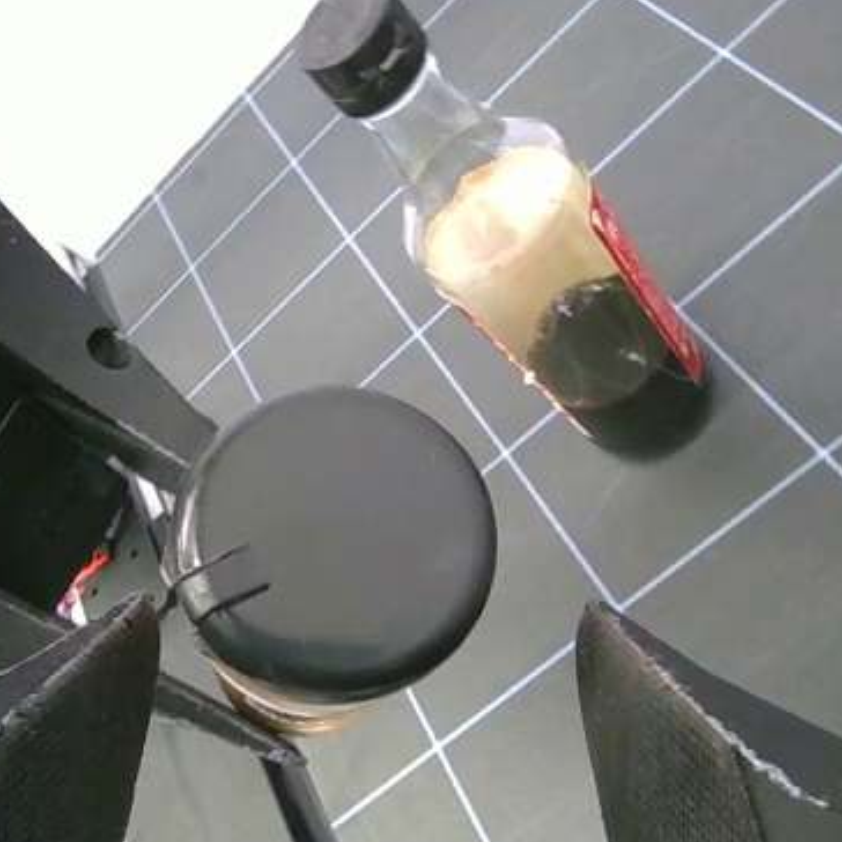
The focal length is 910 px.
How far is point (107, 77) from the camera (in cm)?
71.8
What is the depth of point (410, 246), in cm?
31.1
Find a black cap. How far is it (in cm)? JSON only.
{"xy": [362, 45], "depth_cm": 23.0}
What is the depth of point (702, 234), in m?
0.441
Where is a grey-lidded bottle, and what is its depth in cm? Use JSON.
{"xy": [514, 237], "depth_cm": 28.9}
